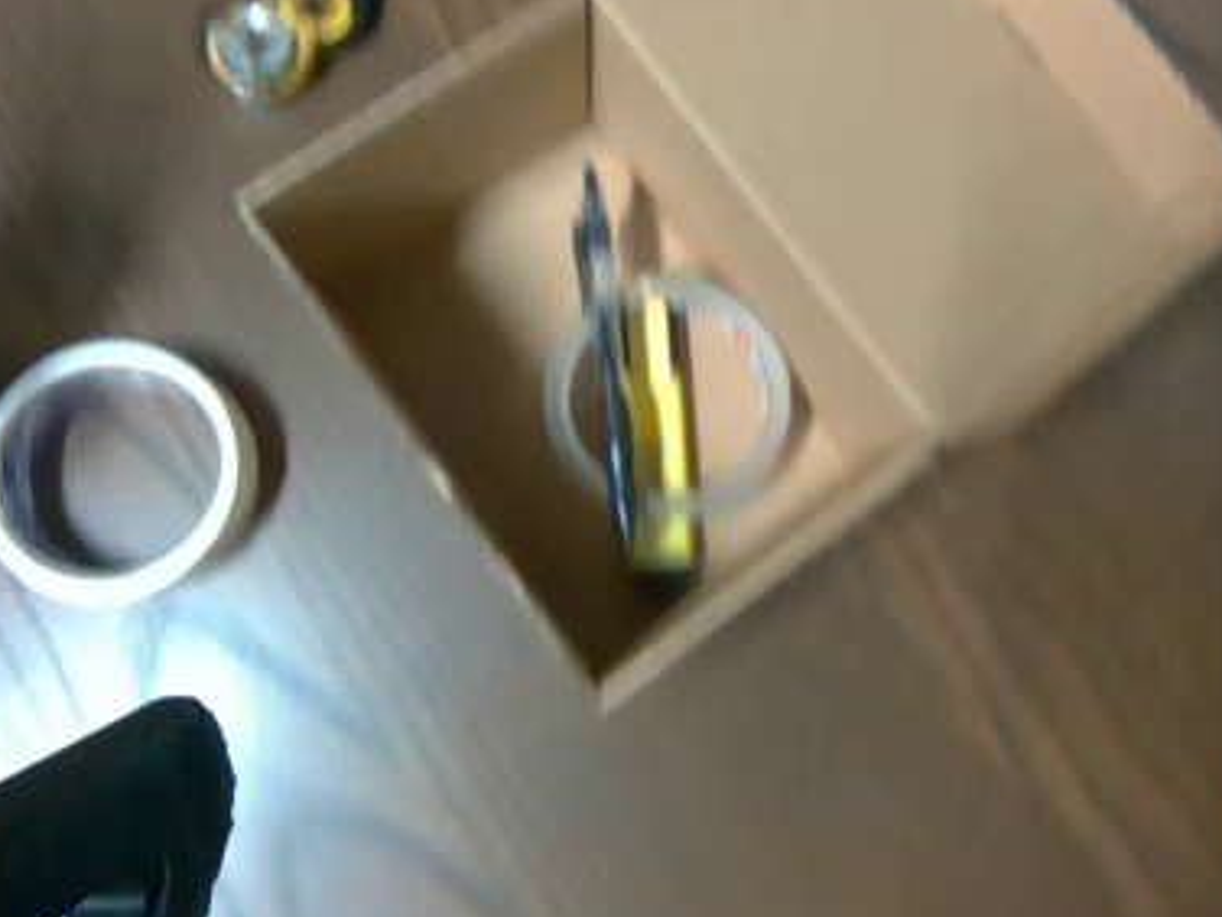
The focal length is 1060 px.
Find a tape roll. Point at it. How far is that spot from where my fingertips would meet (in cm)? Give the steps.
Where the fingertips would meet: pixel (725, 779), depth ≈ 9.5 cm
Tape roll: pixel (105, 362), depth ≈ 38.9 cm
Forward = object depth − fingertip depth = 38.9 − 9.5 = 29.4 cm
Right of the fingertips ≈ -23.1 cm
Down from the fingertips ≈ -4.6 cm
Straight-line distance = √(forward² + right² + down²) = √(29.4² + (-23.1)² + (-4.6)²) = 37.7 cm
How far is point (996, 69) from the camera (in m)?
0.381
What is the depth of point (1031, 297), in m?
0.357
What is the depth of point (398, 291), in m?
0.422
